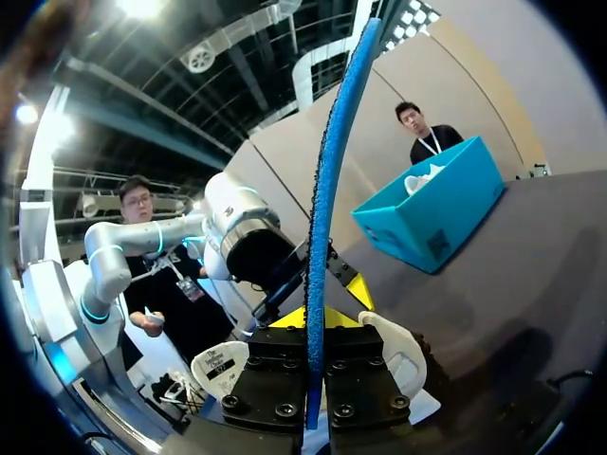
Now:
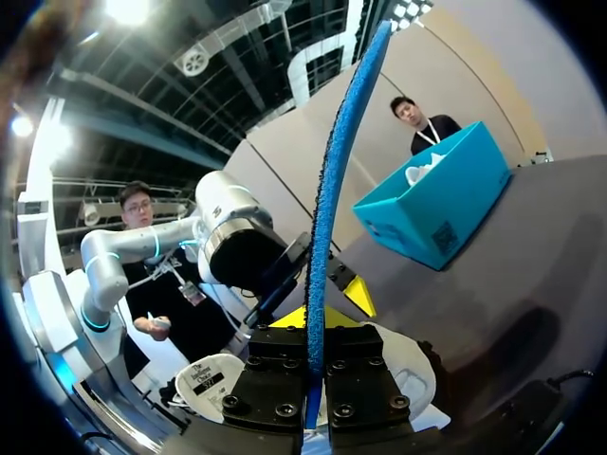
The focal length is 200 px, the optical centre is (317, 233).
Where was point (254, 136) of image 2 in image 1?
[257, 137]
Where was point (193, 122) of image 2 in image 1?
[195, 119]
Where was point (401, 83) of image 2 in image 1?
[404, 92]
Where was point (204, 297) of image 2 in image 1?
[202, 293]
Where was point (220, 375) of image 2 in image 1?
[231, 362]
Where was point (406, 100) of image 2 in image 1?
[412, 107]
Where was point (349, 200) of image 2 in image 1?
[349, 205]
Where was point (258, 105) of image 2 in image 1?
[261, 106]
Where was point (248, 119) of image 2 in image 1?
[251, 119]
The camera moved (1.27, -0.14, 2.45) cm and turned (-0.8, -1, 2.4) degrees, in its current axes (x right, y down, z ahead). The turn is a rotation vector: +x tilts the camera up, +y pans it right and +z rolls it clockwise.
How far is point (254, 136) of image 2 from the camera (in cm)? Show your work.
In image 1: (257, 137)
Lens distortion: too large to triangulate
Depth ≈ 155.2 cm
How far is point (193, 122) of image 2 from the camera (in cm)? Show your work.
In image 1: (195, 119)
Lens distortion: too large to triangulate
Depth ≈ 371.7 cm
